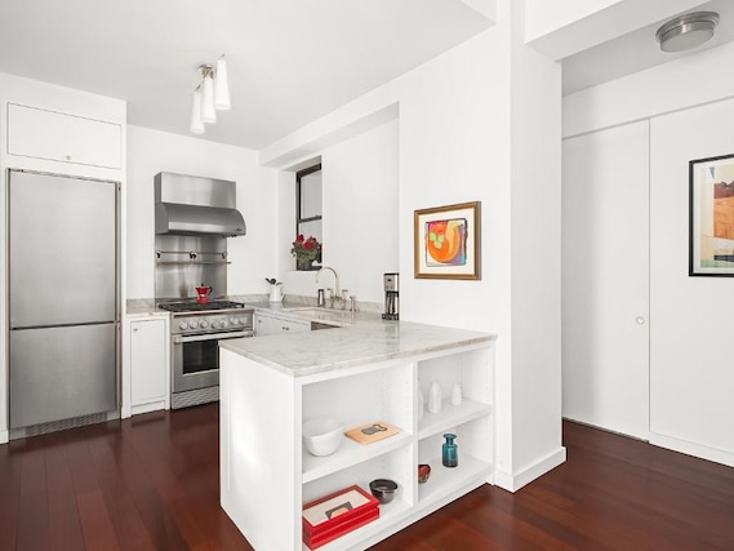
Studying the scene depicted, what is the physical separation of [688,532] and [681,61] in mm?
2899

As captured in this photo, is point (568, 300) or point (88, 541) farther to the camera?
point (568, 300)

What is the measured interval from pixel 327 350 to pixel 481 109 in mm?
1732

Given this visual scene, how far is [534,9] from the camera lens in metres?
2.49

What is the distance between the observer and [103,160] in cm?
368

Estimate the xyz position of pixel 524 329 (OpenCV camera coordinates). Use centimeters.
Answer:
(94, 32, 257)

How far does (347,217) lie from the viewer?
4.42m

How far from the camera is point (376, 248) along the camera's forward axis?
4077 mm

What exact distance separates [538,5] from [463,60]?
1.62 ft

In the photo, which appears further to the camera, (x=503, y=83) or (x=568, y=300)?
(x=568, y=300)

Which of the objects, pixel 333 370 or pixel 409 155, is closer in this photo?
pixel 333 370

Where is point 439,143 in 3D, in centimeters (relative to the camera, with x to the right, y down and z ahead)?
(49, -89, 291)

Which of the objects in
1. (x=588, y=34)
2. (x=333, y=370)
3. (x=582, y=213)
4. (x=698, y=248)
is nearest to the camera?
(x=333, y=370)

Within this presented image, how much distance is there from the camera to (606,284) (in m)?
3.41

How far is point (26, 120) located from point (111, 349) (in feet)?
6.25

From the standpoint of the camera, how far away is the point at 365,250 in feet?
13.8

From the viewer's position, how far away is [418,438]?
7.19ft

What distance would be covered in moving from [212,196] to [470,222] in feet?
10.3

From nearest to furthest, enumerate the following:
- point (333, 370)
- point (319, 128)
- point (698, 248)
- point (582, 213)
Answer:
point (333, 370)
point (698, 248)
point (582, 213)
point (319, 128)

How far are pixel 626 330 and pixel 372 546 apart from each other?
98.8 inches

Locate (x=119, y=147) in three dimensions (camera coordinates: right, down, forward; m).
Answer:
(-2.14, -1.10, 3.75)

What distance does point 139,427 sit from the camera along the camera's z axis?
354cm

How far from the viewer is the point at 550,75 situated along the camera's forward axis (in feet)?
9.03
